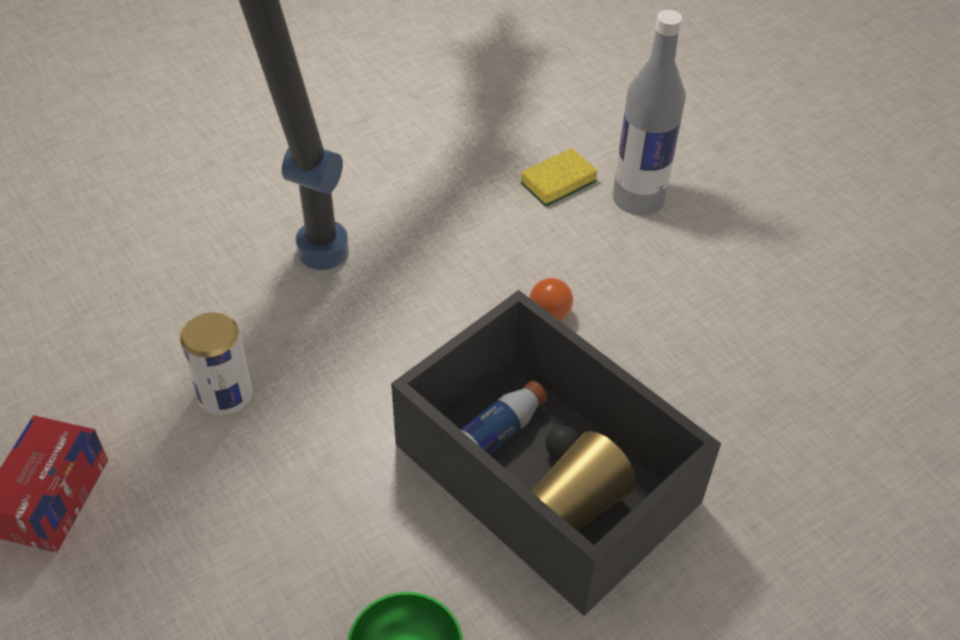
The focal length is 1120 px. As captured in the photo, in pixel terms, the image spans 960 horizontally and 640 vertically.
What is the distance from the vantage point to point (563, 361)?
4.280 ft

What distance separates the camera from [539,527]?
114.1 centimetres

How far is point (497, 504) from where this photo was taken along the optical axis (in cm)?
118.8

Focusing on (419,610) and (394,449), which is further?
(394,449)

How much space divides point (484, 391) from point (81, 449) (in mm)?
467

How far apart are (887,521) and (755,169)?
0.588 m

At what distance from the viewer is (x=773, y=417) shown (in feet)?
4.430

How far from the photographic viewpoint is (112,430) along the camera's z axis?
1.322m

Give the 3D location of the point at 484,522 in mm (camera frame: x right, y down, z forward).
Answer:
(5, 225, 1242)

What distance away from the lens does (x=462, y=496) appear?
124.9cm

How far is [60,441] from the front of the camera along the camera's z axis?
1.233m

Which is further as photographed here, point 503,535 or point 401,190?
point 401,190

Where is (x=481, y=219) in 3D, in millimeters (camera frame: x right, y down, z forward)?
(2, -140, 1561)

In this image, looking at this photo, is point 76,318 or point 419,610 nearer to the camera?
point 419,610

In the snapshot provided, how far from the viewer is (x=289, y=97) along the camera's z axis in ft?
4.112

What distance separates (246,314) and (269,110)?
41.0 cm

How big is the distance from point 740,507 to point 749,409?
0.140m
